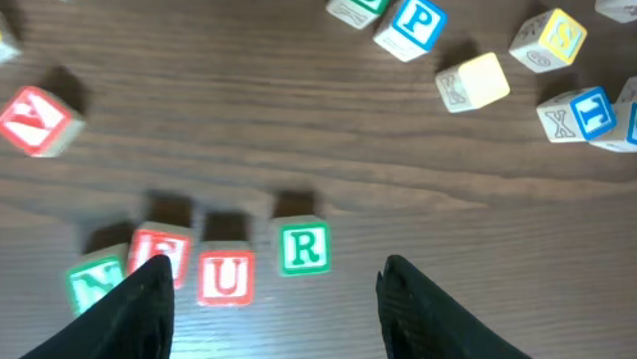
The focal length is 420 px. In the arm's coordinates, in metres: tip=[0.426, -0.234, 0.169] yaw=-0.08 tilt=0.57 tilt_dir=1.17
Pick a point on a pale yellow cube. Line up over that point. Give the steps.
Pale yellow cube: pixel (471, 85)
Where the gripper would land: (216, 206)
Gap right in the image ≈ 0.159 m
Gap up in the image ≈ 0.079 m
Image right, in the arm's axes = (cos(yaw), sin(yaw)) = (cos(-0.08), sin(-0.08)) = (0.997, -0.080)
Image up, in the arm's axes = (-sin(yaw), cos(yaw)) = (0.080, 0.997)
Move = gap right × image right + gap up × image up = 0.159 × (0.997, -0.080) + 0.079 × (0.080, 0.997) = (0.165, 0.066) m
New position = tip + move = (0.426, -0.234) + (0.165, 0.066) = (0.591, -0.168) m
Distance to move = √(0.165² + 0.066²) = 0.178 m
Already lined up (within 0.02 m)? 0.178 ≥ 0.02, so no
